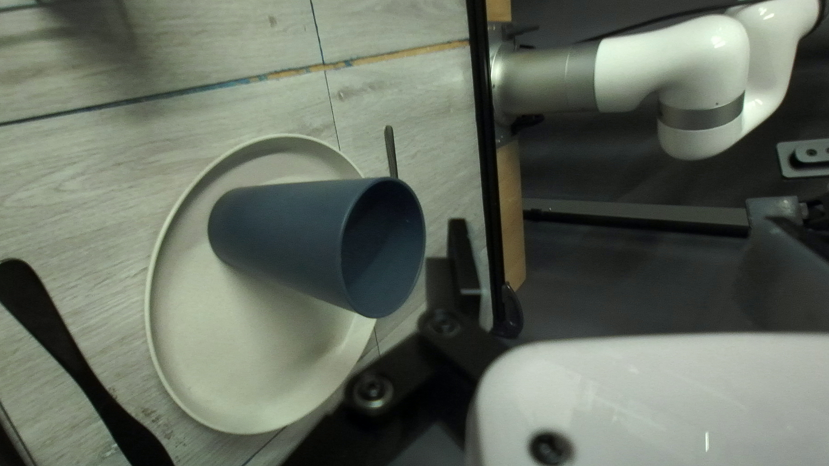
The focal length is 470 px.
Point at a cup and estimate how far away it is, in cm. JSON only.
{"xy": [293, 238], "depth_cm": 28.4}
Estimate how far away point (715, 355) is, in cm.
8.1
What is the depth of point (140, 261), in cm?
31.7
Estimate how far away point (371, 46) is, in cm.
48.5
